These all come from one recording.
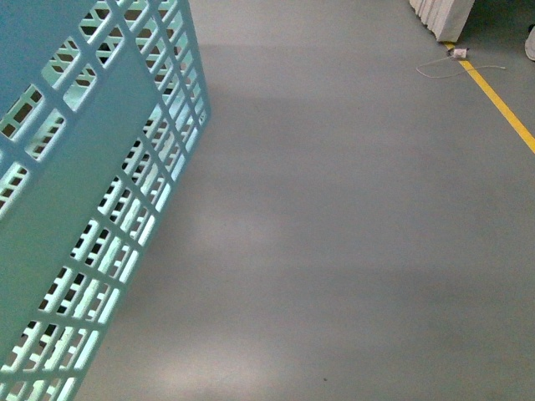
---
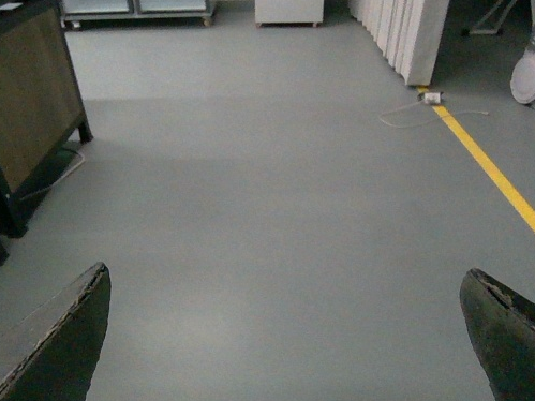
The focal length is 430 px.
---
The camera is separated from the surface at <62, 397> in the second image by 0.08 metres.
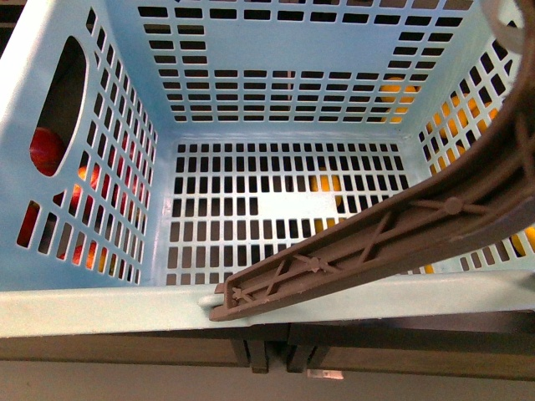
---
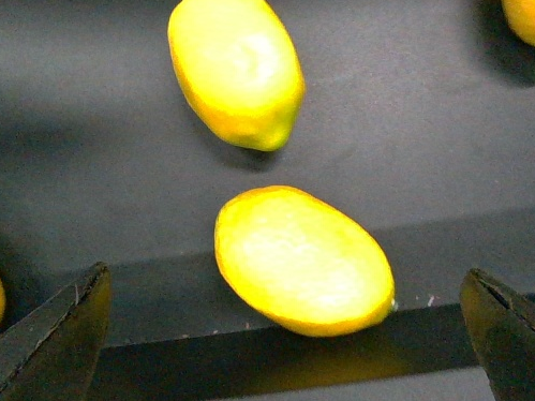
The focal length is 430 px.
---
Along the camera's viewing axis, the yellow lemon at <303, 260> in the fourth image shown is 0.17 metres out.
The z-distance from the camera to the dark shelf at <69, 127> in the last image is 0.21 metres.
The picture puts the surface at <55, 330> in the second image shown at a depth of 0.07 metres.
